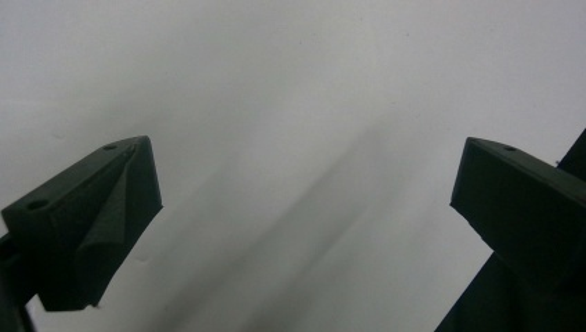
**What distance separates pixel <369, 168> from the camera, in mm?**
About 135 mm

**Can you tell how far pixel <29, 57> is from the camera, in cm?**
About 11.4 cm

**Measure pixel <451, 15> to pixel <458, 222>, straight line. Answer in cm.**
About 10.1 cm

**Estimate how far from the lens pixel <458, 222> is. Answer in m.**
About 0.141 m

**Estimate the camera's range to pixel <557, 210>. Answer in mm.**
About 62 mm

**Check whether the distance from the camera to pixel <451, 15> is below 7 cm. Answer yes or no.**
No

